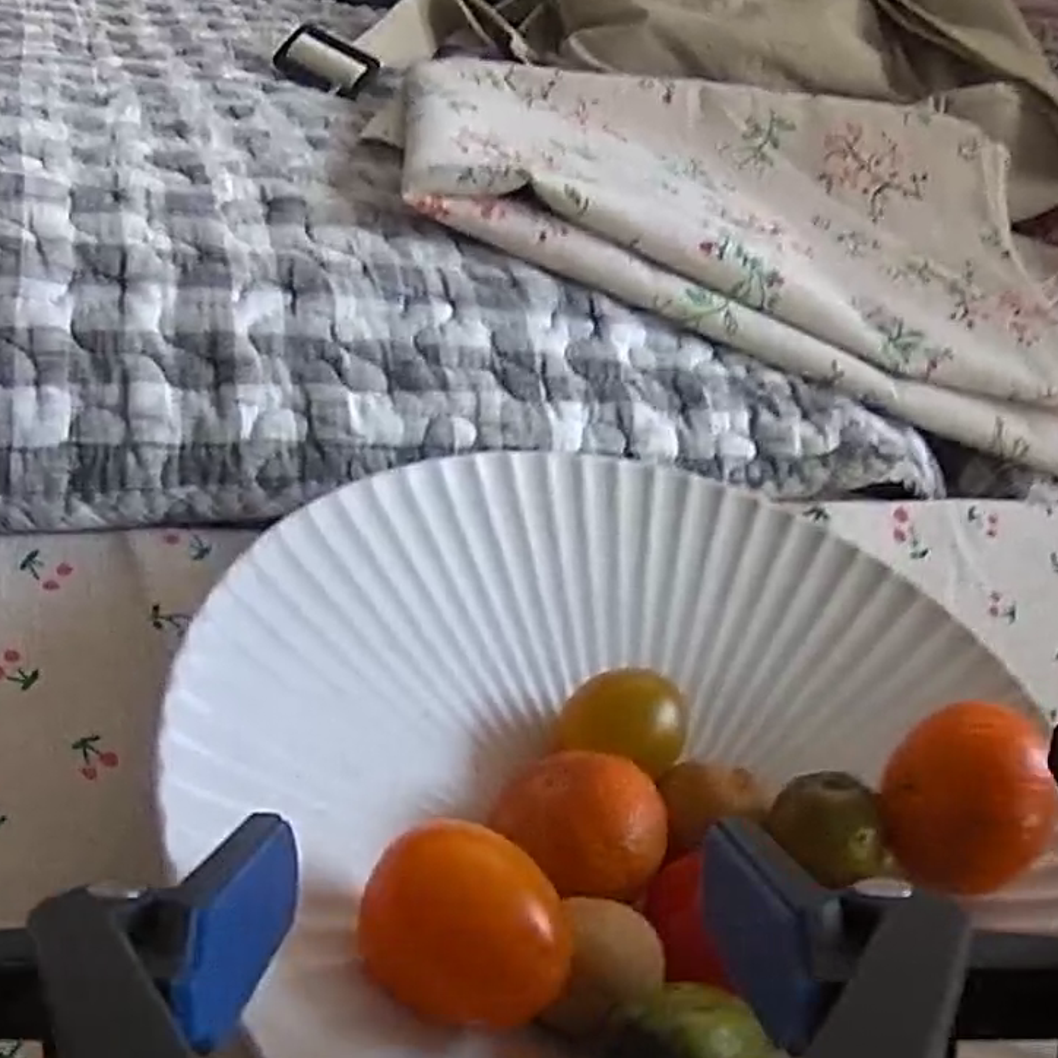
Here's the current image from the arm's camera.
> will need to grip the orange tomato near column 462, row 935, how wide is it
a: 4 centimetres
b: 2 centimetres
a
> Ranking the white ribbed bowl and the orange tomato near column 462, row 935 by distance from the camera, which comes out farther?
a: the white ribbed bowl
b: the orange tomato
a
